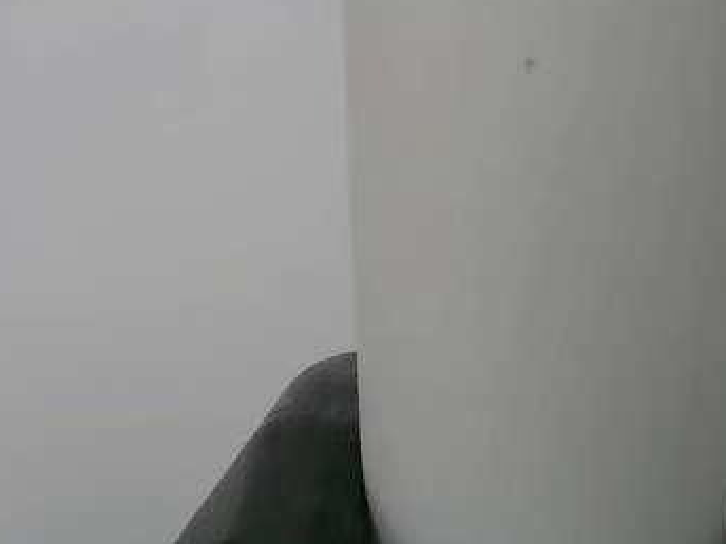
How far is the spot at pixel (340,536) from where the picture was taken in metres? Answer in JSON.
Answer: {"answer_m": 0.063}
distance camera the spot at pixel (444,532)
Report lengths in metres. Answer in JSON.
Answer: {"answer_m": 0.064}
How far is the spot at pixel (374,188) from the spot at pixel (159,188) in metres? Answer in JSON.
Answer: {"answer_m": 0.397}
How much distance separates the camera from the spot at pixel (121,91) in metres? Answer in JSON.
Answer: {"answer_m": 0.429}
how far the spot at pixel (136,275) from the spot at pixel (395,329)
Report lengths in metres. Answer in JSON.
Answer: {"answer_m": 0.406}
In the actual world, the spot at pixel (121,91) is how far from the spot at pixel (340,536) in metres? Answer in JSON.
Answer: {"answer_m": 0.398}
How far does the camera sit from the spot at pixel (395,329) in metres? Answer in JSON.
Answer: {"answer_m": 0.064}
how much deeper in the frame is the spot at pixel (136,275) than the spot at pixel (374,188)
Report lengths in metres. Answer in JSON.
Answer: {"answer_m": 0.387}
